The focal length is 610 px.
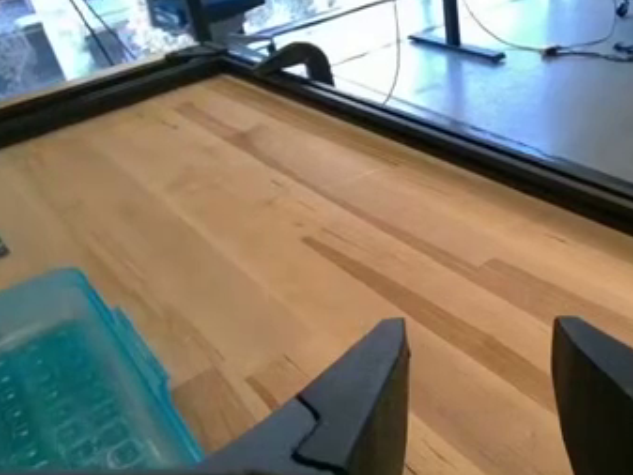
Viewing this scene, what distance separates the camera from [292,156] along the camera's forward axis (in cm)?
55.6

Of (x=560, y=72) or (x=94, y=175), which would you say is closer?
(x=94, y=175)

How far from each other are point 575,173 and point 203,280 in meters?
0.263

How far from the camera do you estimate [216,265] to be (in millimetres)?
428

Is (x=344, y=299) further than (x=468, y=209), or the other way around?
(x=468, y=209)

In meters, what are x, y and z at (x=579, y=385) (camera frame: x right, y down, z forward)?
(0.039, 0.022, 0.085)

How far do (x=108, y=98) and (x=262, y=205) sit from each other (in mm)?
356

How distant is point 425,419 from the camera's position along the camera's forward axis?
0.283 metres

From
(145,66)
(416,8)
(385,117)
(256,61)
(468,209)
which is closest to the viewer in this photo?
(468,209)

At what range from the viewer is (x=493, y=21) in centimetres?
368.5

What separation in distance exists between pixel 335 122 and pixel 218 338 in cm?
29.9

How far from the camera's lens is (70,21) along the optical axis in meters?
3.525

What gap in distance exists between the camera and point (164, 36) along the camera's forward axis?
11.906 ft

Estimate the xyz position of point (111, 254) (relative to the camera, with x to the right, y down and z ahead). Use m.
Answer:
(-0.143, 0.012, 0.471)

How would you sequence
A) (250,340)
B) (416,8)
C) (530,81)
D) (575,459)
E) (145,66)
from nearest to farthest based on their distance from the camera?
(575,459)
(250,340)
(145,66)
(530,81)
(416,8)

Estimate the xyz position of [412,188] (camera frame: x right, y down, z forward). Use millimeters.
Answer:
(75, -38, 465)

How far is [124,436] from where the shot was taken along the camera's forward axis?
1.029ft

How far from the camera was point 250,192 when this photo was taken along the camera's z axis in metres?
0.511

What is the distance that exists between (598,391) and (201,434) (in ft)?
0.841

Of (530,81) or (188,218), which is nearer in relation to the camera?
(188,218)

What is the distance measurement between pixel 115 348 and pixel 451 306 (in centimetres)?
19.2

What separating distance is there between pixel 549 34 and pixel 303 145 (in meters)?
3.257

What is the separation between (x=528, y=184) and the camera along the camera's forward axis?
0.427m
